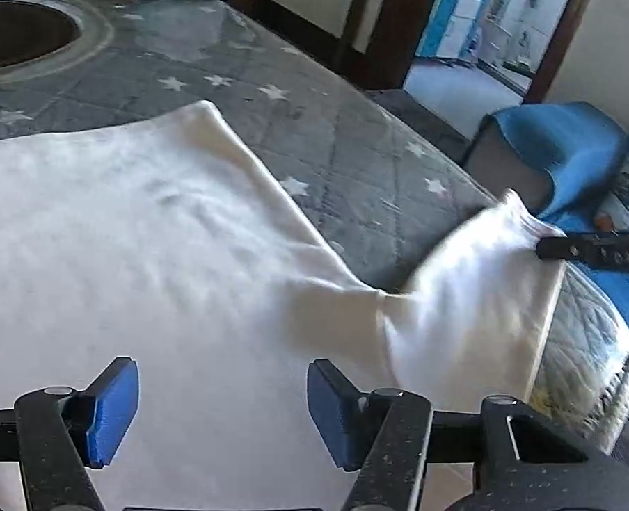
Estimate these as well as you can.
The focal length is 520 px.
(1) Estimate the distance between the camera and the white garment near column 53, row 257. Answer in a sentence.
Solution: That's 22.9 centimetres.
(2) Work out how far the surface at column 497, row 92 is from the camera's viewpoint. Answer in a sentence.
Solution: Its depth is about 316.9 centimetres.
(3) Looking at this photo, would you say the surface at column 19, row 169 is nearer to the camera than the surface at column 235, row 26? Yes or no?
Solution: Yes.
